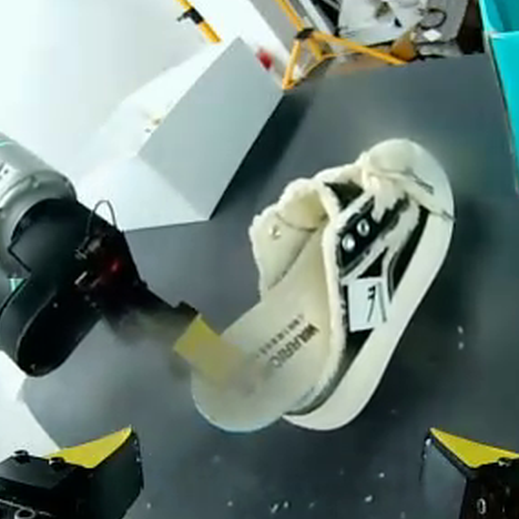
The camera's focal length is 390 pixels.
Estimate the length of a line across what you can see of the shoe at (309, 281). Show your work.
Actual size ≈ 11.9 cm
Edge pixels: (253, 251), (403, 331)
Size in pixels = √((403 - 253)² + (331 - 251)²) = 170 px
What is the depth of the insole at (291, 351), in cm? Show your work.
Actual size ≈ 6.3 cm
Edge pixels: (248, 312), (320, 378)
Size in pixels = √((320 - 248)² + (378 - 312)²) = 98 px
Depth = focal length · actual size / size in pixels = 390 · 6.3 / 98 = 25.1 cm
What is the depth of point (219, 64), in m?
0.493
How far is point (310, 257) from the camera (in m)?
0.268
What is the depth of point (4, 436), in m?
1.267
